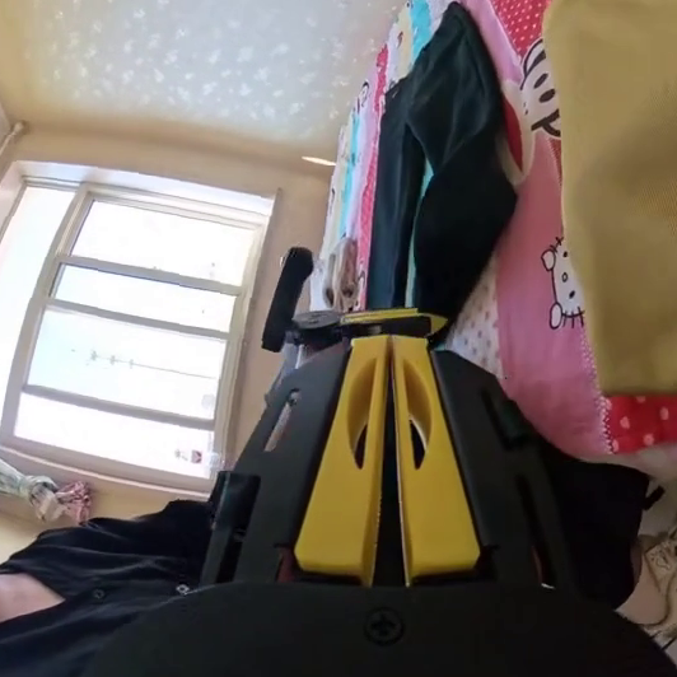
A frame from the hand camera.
Input: Who is nearer to the camera, point x=269, y=65 or point x=381, y=61? Tell me briefly.
Output: Looks like point x=381, y=61.
Input: Point x=200, y=334 — depth (centimeters)? Tell me briefly.
Output: Close to 200 centimetres.
Input: Measure the straight-line distance from point x=163, y=312 to point x=381, y=61. Use centimeters. Answer in a sentence.
Output: I'd say 174 centimetres.
Input: camera to point x=365, y=132 distance pls
Use centimeters. Tell me briefly.
Output: Depth: 128 centimetres.
Input: Pick the nearer of point x=290, y=132 and point x=486, y=41. Answer in a sentence.
Output: That's point x=486, y=41.
Input: Checking: how far is point x=163, y=312 from my camera right now (centimeters)? Tell me briefly.
Output: 199 centimetres or so.
Input: how far is it point x=365, y=132 to point x=200, y=334
Use centimeters. Tell me briefly.
Output: Best guess: 140 centimetres.
